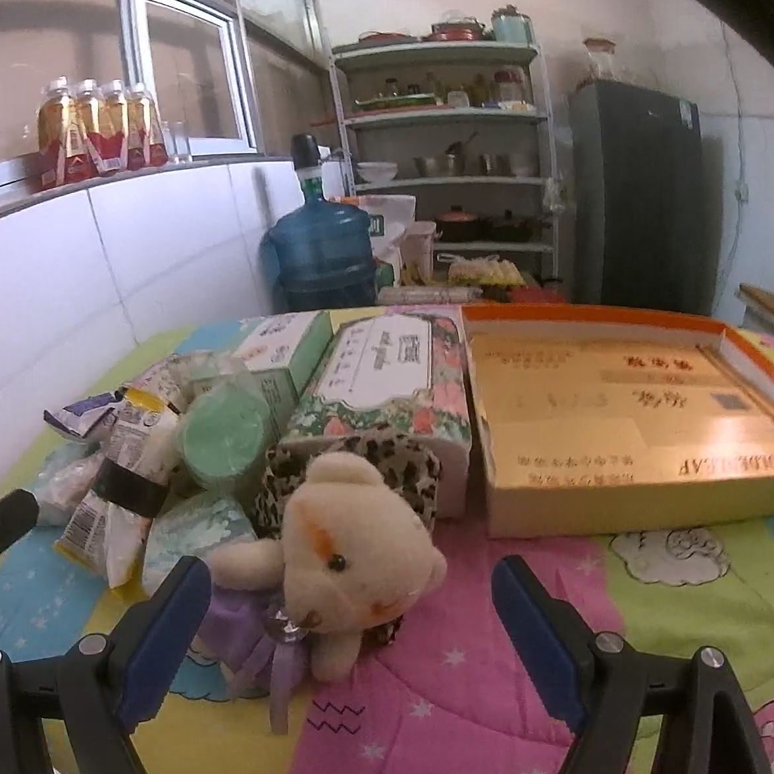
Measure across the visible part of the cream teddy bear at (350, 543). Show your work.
Actual size ≈ 5.2 cm
Edge pixels: (283, 609), (399, 495)
Size in the image = √((399 - 283)² + (609 - 495)²) = 163 px
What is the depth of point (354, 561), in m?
0.115
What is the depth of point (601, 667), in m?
0.060
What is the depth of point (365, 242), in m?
0.957
